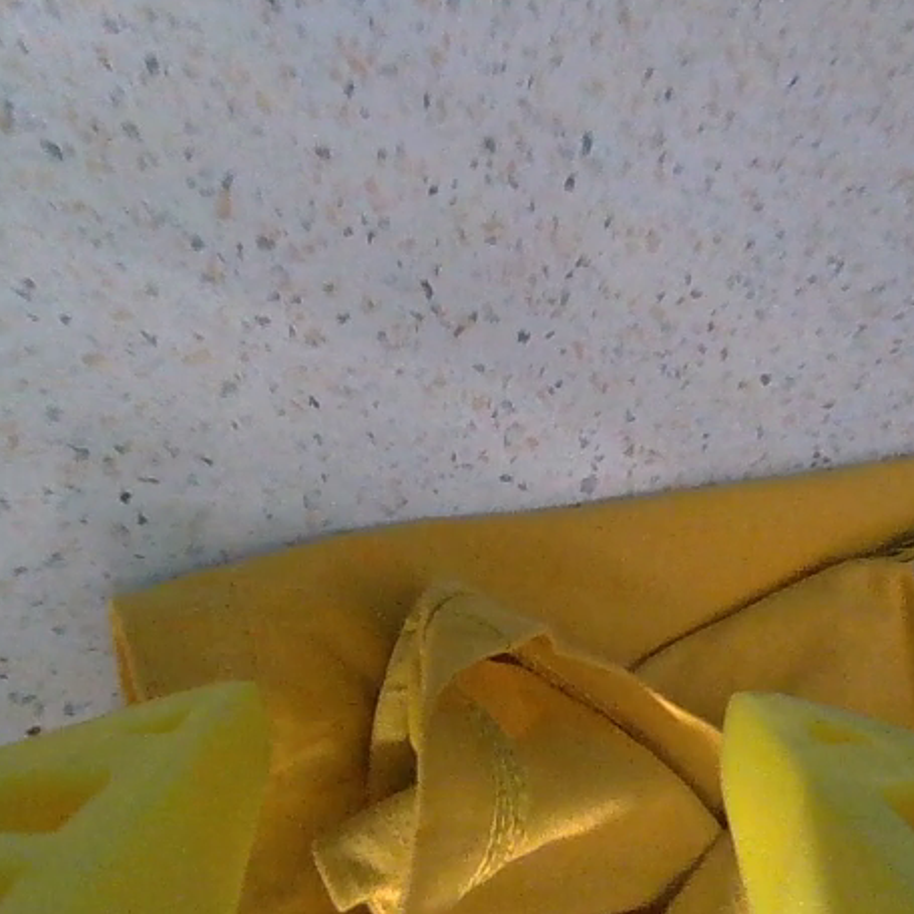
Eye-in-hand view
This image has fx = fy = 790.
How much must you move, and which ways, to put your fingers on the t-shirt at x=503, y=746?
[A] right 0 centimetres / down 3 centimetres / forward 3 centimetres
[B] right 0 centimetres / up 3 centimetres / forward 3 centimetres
A
